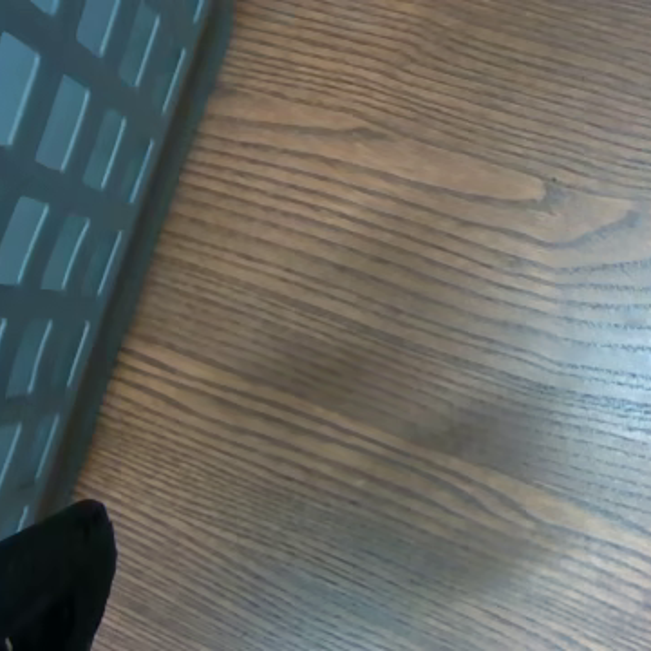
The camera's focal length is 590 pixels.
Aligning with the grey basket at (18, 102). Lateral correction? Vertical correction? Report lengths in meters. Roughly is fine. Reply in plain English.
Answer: Getting the TCP in line with the grey basket takes 0.10 m to the left and 0.06 m up.
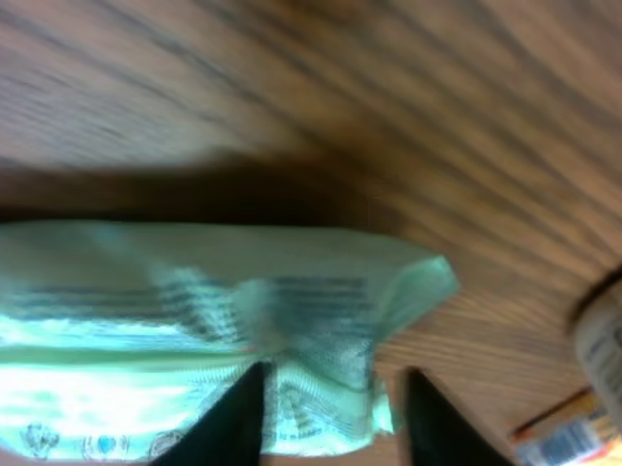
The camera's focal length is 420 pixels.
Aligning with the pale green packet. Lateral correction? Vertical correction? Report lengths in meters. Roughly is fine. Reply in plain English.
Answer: Getting the TCP in line with the pale green packet takes 0.05 m to the left and 0.02 m up.
